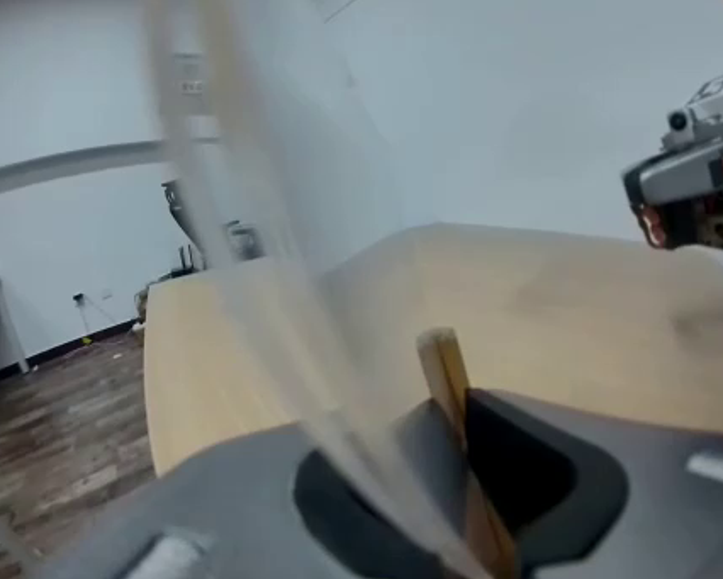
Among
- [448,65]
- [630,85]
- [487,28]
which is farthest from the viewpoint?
[448,65]

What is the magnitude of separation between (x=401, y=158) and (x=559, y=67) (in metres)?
0.796

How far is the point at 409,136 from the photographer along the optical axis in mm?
1075

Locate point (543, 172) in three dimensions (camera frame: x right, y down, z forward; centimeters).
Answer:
(60.5, -40.7, 67.1)

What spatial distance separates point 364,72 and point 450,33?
569 mm

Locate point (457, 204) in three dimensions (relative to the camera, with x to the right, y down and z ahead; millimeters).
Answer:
(390, -360, 986)

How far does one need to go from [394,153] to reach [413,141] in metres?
0.130

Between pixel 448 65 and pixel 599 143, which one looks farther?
pixel 448 65

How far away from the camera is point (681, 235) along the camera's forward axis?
9.4 centimetres

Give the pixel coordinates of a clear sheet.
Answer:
(274, 224)

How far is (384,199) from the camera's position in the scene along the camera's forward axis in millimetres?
1315

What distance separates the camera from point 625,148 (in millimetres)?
435

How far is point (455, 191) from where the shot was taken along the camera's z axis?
0.975 meters

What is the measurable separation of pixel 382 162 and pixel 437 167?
0.352 m

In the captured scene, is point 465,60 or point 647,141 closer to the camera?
point 647,141

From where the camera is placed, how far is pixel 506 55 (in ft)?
2.032

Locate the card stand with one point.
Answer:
[447, 374]

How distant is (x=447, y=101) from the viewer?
2.871 ft

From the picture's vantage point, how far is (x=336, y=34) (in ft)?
4.145
